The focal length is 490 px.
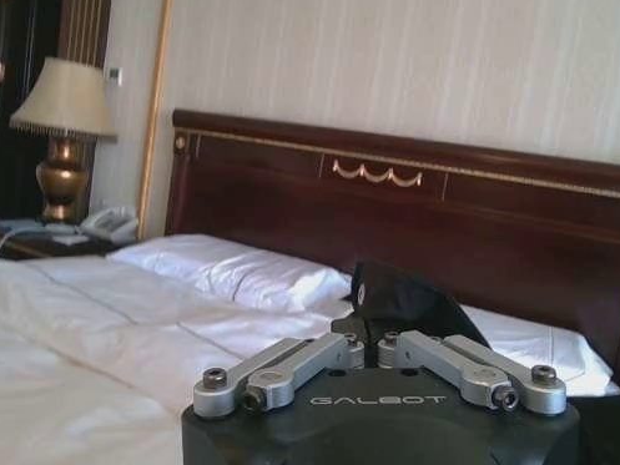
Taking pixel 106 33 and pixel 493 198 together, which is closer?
pixel 493 198

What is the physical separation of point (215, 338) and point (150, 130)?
156.3 centimetres

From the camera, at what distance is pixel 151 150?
235.3 centimetres

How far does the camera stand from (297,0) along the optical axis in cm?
194.9

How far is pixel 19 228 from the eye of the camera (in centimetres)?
208.8

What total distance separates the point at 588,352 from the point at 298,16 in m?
1.583

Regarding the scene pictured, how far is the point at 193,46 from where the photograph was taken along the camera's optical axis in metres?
2.207

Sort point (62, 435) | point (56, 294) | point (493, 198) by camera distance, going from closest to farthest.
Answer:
1. point (62, 435)
2. point (56, 294)
3. point (493, 198)

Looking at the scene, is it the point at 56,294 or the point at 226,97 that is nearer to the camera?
the point at 56,294

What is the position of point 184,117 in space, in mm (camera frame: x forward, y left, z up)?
(2151, 546, 501)

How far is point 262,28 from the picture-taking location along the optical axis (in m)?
2.032

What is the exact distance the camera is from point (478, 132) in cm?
165.5

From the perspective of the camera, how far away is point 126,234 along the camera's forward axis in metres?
2.202

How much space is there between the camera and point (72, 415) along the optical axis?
807mm

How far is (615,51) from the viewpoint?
56.87 inches

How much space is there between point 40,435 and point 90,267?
0.803 meters

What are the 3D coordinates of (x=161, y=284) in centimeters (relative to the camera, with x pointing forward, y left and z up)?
(144.5, 42.5, -15.0)

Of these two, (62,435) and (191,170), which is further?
(191,170)

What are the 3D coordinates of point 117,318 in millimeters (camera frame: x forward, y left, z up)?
(1133, 430, -193)

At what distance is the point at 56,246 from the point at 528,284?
1.738 meters

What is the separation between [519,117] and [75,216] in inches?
79.06

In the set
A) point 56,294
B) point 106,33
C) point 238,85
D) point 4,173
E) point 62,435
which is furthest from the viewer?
point 4,173

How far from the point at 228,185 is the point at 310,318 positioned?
1.016m
